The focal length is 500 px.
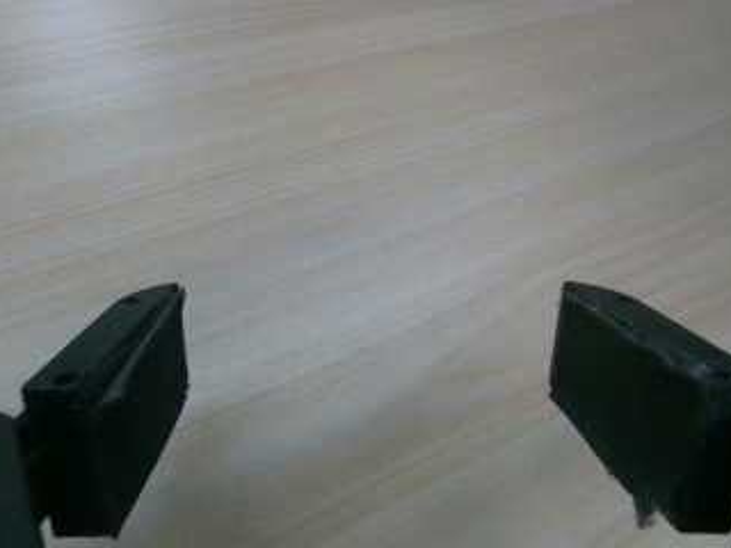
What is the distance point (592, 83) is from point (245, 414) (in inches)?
8.06

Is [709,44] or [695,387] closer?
[695,387]

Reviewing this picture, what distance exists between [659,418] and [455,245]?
3.80 inches

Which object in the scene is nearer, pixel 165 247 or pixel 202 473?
pixel 202 473

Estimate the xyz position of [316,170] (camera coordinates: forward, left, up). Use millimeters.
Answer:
(166, 17, 35)

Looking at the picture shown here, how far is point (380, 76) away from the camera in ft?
0.65

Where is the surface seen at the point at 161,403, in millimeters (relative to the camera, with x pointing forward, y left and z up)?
(80, 34, -22)

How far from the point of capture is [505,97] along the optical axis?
0.21 metres

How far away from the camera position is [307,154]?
0.17m

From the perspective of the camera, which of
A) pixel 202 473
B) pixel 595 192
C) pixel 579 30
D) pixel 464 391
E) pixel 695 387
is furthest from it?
pixel 579 30

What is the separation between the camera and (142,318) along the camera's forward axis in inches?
3.05

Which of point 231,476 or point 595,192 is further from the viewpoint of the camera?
point 595,192

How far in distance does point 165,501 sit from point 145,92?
0.13 m

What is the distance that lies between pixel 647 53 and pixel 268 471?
0.848 feet

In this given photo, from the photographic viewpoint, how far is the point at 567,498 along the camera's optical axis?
0.13 m

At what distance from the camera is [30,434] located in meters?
0.06

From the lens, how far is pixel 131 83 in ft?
0.55

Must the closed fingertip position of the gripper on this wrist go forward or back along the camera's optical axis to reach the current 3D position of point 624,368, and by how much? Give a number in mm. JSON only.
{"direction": "back", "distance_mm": 36}

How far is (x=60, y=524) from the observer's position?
0.06 meters

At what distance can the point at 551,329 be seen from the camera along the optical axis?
154mm

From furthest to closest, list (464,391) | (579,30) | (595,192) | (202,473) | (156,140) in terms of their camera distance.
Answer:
1. (579,30)
2. (595,192)
3. (156,140)
4. (464,391)
5. (202,473)

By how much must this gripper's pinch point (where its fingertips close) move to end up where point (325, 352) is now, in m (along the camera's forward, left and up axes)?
(0.020, 0.013, -0.014)

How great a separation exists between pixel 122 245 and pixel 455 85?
14.4 centimetres

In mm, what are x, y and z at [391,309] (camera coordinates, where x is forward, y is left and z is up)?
(145, -7, -10)

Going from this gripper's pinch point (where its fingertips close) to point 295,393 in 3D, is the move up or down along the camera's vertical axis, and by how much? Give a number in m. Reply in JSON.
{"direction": "down", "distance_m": 0.023}

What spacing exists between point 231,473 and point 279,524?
0.051 feet

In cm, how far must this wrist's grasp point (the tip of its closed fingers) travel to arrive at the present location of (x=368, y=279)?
3.5
